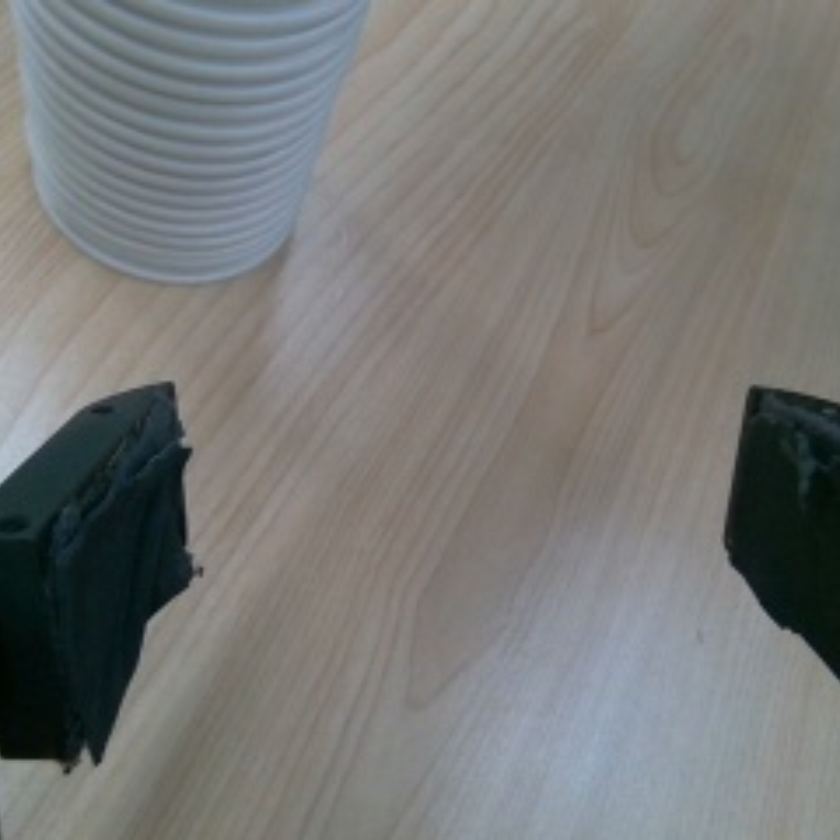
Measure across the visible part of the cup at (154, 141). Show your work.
True size ≈ 6.8 cm
Edge pixels: (29, 141), (320, 141)
Size in the image = 320 - 29 = 291 px
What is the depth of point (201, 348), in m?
0.20
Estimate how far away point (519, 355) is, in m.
0.23
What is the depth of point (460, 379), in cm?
21.7
